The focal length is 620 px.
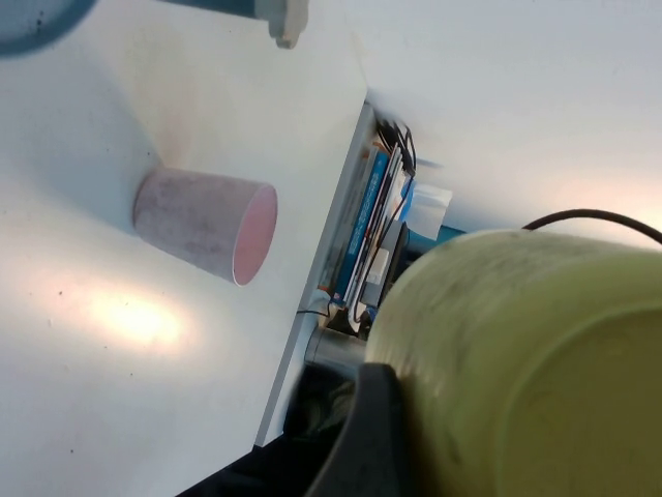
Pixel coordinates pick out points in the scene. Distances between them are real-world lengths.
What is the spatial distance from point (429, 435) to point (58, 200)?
327 mm

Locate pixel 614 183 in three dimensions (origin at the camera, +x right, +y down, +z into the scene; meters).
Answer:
(0.479, -0.121, 1.049)

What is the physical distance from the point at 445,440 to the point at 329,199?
3.007 ft

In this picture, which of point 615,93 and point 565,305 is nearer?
point 565,305

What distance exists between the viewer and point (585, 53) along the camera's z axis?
690mm

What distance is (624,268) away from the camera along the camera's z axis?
10.4 centimetres

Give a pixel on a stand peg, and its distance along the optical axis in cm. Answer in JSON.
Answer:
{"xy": [279, 16], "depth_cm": 24.9}

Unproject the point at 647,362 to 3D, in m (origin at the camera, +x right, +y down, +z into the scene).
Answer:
(0.051, 0.017, 0.100)

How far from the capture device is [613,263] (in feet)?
0.34

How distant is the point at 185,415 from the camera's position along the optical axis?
26.28 inches

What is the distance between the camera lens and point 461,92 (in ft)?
2.94

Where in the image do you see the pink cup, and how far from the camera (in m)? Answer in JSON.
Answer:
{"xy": [206, 224], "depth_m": 0.426}

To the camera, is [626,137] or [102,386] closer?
[102,386]

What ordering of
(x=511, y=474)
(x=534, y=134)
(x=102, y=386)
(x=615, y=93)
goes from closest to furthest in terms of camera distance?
1. (x=511, y=474)
2. (x=102, y=386)
3. (x=615, y=93)
4. (x=534, y=134)

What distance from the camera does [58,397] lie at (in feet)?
1.41

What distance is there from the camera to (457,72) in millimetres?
842

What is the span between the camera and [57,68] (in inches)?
13.43

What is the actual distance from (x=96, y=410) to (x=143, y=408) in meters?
0.08

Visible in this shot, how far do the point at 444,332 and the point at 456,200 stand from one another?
1.44 m
